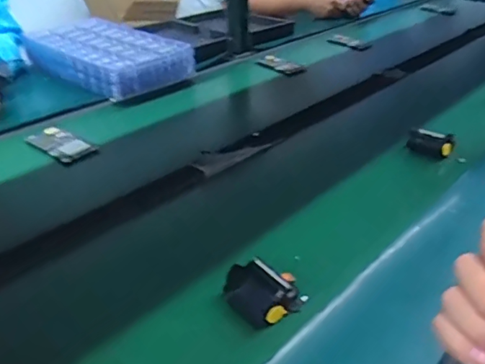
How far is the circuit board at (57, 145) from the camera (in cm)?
83.1
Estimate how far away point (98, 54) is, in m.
1.104
